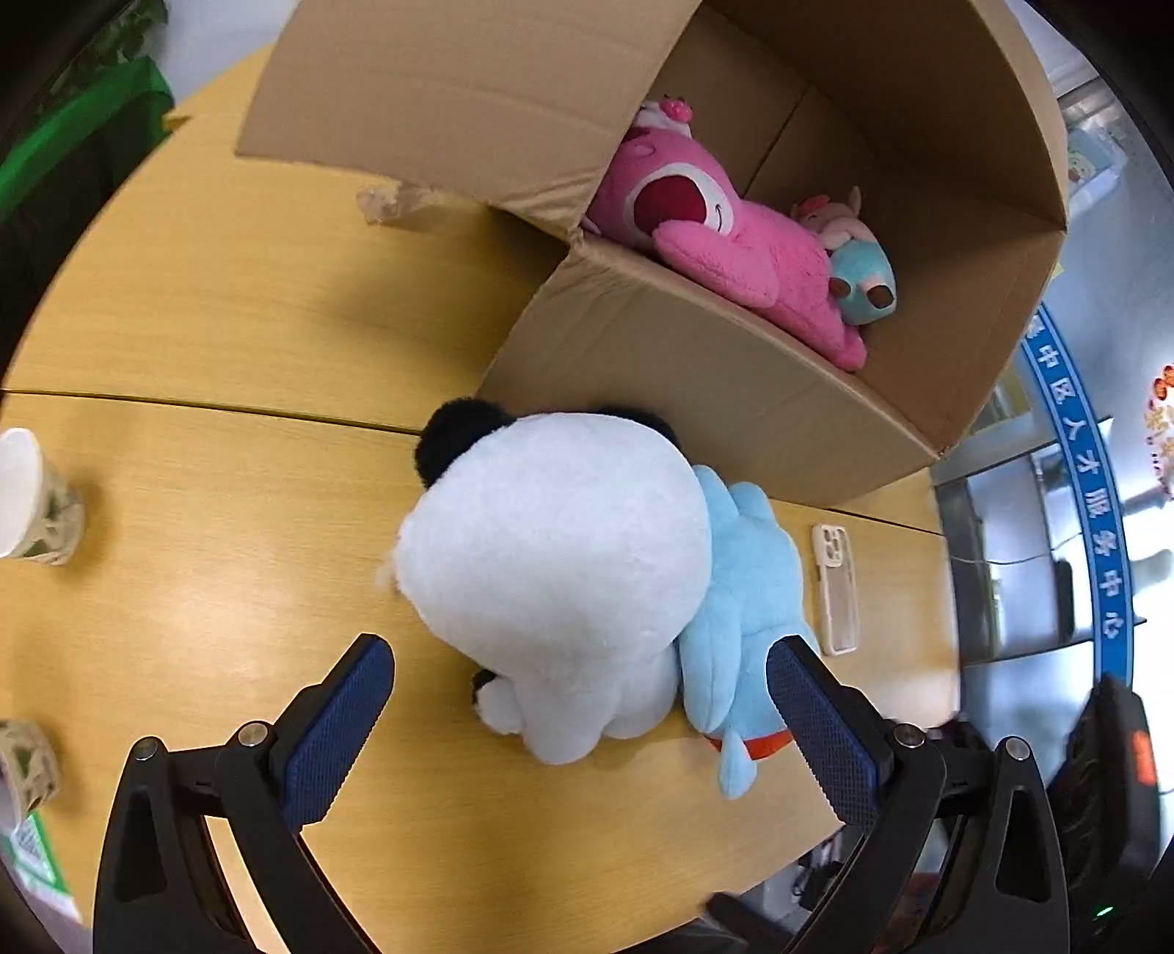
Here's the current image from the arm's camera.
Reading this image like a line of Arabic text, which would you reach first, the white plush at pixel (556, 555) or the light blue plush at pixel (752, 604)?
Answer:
the light blue plush
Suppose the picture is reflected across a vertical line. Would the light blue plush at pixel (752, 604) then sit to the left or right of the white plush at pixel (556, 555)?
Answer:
left
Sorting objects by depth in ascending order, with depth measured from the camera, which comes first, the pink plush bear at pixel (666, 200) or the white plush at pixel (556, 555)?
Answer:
the white plush
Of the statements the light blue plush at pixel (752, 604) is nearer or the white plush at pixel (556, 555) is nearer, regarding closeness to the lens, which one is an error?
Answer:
the light blue plush is nearer
